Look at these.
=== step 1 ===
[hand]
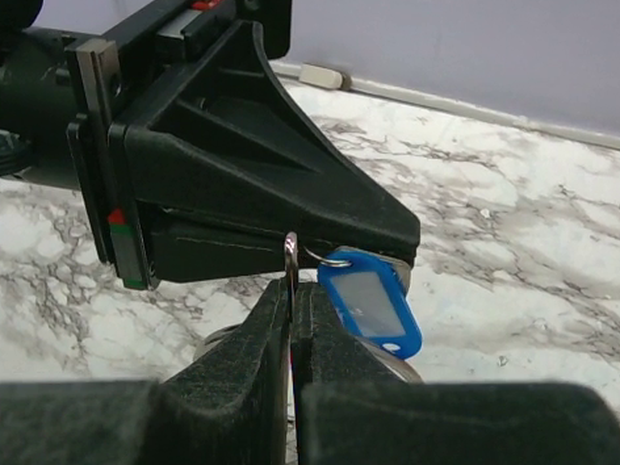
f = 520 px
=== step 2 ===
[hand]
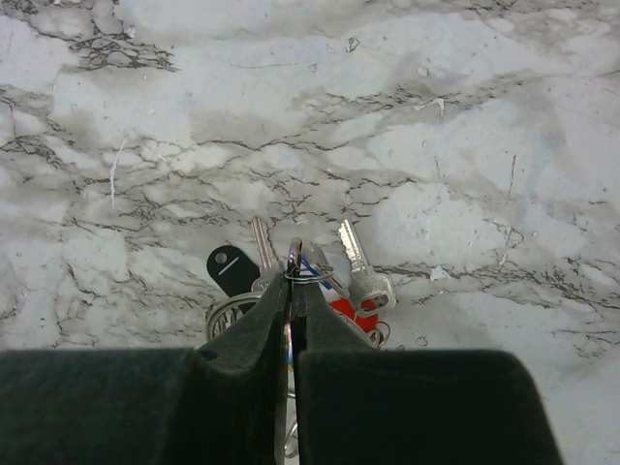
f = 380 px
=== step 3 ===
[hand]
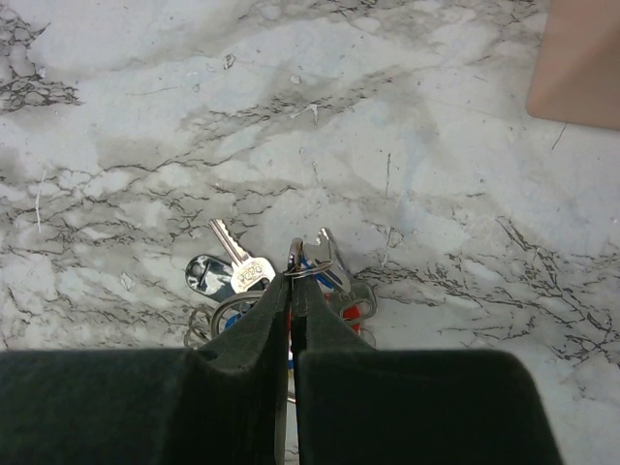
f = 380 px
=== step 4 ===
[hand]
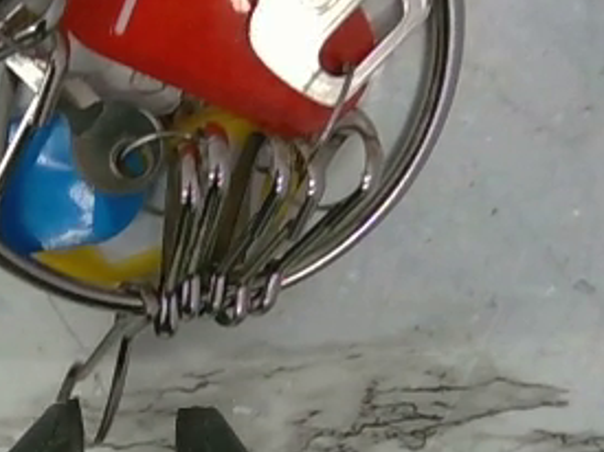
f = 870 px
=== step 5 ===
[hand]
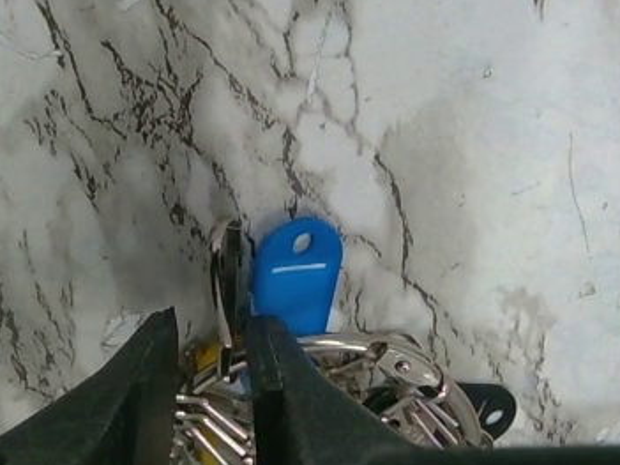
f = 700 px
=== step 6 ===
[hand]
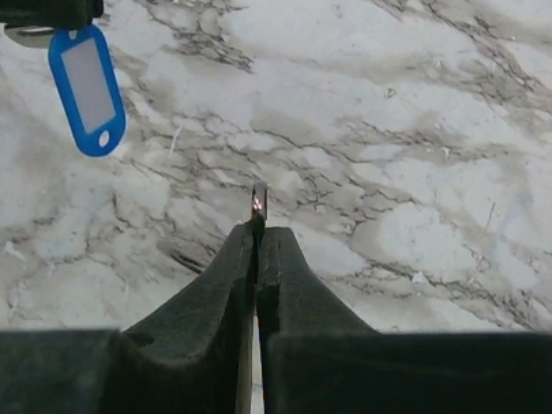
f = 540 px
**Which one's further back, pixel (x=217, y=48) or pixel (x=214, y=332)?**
Farther: pixel (x=217, y=48)

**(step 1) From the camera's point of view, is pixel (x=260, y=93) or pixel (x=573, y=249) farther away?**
Pixel (x=573, y=249) is further.

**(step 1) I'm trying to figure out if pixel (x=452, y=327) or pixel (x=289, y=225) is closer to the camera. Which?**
Pixel (x=289, y=225) is closer.

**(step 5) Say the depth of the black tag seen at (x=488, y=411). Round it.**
Estimated at 0.20 m.

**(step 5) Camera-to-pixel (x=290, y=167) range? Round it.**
I'd say 0.15 m.

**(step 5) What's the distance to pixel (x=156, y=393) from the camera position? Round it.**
Its depth is about 0.11 m.

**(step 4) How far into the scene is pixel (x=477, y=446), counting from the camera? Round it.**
The depth is 0.18 m.

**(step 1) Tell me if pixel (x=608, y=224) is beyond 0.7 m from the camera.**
no

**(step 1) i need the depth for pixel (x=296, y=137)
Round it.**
The camera is 0.17 m from pixel (x=296, y=137).

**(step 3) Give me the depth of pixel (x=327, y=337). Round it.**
0.08 m or so.

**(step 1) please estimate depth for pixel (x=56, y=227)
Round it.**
0.50 m, roughly.

